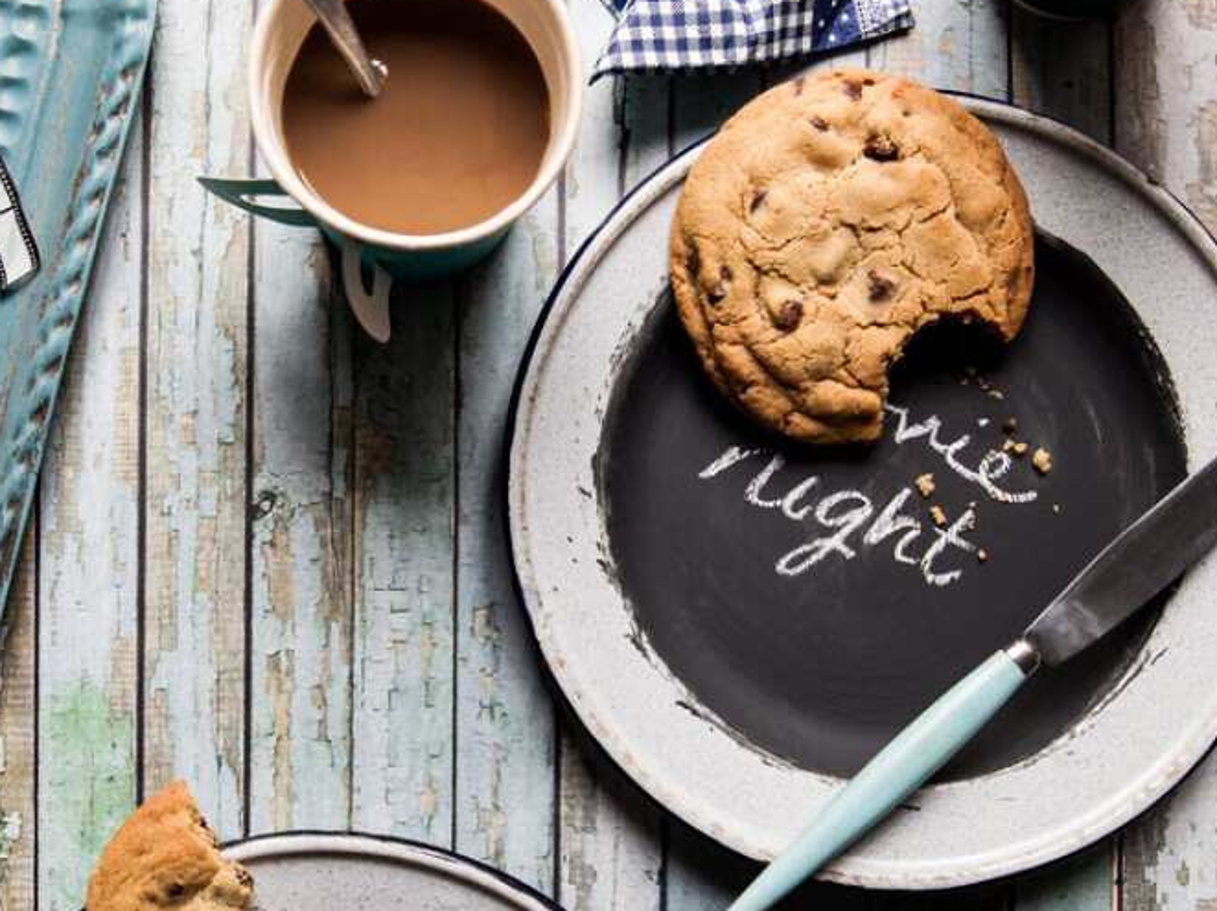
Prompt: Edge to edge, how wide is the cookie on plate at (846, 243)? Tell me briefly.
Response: 9.4 cm wide.

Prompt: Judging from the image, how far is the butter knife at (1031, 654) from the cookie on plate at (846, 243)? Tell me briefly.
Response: approx 11.7 cm

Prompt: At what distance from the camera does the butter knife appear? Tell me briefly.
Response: Looks like 54.0 cm.

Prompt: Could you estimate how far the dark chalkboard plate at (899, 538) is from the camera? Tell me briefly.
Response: About 55.5 cm.

